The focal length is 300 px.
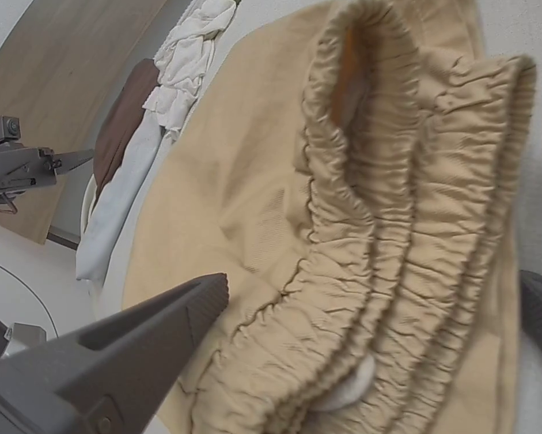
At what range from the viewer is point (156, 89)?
1.555 ft

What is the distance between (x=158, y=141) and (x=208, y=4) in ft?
0.777

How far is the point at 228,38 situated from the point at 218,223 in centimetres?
31.8

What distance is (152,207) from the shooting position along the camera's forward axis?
0.699 feet

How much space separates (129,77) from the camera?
64.7 centimetres

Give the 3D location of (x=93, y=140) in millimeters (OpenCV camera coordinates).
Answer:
(-586, -207, 933)

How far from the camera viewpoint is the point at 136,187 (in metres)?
0.465

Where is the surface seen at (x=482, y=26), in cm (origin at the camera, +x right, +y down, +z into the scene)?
(8.2, -7.4, 8.2)

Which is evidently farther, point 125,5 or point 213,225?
point 125,5

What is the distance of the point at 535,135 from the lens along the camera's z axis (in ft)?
0.207

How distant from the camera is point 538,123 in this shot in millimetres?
62

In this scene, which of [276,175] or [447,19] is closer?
[447,19]

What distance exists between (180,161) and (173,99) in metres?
0.253

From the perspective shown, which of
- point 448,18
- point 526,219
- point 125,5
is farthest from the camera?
point 125,5

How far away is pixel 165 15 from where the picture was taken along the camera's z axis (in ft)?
3.136

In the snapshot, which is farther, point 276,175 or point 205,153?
point 205,153

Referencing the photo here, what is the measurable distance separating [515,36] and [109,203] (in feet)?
1.901

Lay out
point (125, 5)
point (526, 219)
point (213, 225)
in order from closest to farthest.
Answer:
1. point (526, 219)
2. point (213, 225)
3. point (125, 5)

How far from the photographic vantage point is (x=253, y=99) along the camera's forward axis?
0.524 feet

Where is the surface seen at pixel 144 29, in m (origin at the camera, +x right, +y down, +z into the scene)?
(-0.484, -0.605, 0.916)

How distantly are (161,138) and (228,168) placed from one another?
1.109 ft

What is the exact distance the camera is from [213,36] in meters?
0.425
